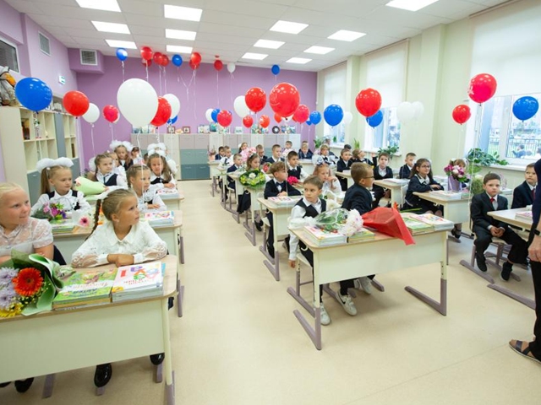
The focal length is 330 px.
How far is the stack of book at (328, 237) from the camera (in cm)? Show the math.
Endpoints: (304, 229), (347, 241)
Actual span ≈ 29.6 cm
Apparent span = sqrt((347 - 304)^2 + (241 - 229)^2) = 45 px
Distance from the camera = focal length * actual span / apparent span = 330 * 29.6 / 45 = 217.1 cm
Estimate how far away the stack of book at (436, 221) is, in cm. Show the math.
Endpoints: (415, 215), (452, 228)
Actual span ≈ 31.8 cm
Apparent span = sqrt((452 - 415)^2 + (228 - 215)^2) = 39 px
Distance from the camera = focal length * actual span / apparent span = 330 * 31.8 / 39 = 269.1 cm
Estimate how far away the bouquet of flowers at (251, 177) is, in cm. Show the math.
Endpoints: (238, 179), (266, 179)
Actual span ≈ 38.8 cm
Apparent span = 266 - 238 = 28 px
Distance from the camera = focal length * actual span / apparent span = 330 * 38.8 / 28 = 457.3 cm
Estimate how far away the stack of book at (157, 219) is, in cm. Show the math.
Endpoints: (143, 218), (174, 216)
Actual span ≈ 25.2 cm
Apparent span = sqrt((174 - 143)^2 + (218 - 216)^2) = 31 px
Distance from the camera = focal length * actual span / apparent span = 330 * 25.2 / 31 = 268.3 cm
